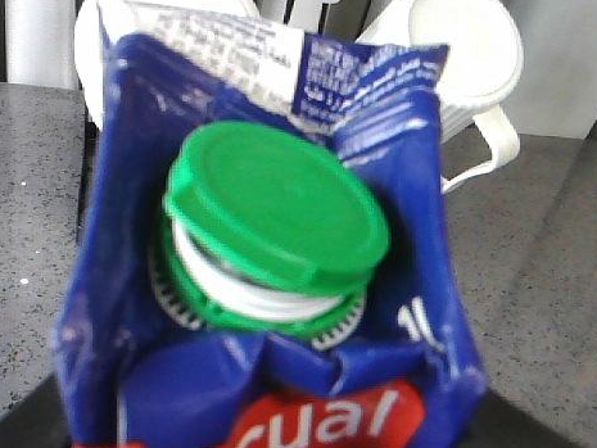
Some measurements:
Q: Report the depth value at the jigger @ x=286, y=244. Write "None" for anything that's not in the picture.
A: None
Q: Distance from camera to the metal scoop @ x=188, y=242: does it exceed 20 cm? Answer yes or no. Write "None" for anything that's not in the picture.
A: None
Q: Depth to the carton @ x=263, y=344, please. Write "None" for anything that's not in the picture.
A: 7.1 cm or so.
